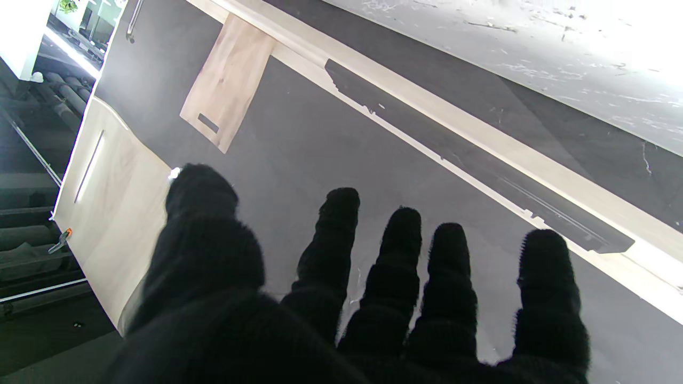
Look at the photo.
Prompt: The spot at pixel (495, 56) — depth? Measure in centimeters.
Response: 38.2 cm

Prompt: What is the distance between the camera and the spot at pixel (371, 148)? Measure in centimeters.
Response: 55.8 cm

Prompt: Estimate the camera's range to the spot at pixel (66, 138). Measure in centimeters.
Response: 189.6 cm

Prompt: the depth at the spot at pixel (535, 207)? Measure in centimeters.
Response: 43.9 cm

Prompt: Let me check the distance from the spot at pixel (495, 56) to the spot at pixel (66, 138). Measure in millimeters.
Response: 2539 mm

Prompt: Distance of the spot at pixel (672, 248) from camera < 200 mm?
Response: No

